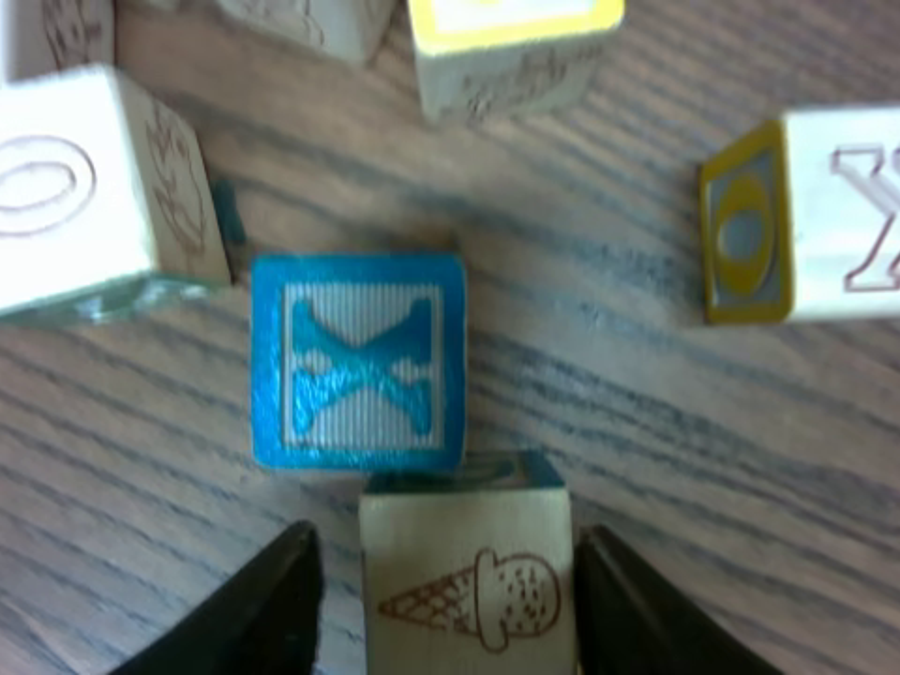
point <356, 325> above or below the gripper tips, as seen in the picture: above
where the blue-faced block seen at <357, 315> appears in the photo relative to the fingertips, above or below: above
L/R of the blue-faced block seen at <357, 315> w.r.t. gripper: left
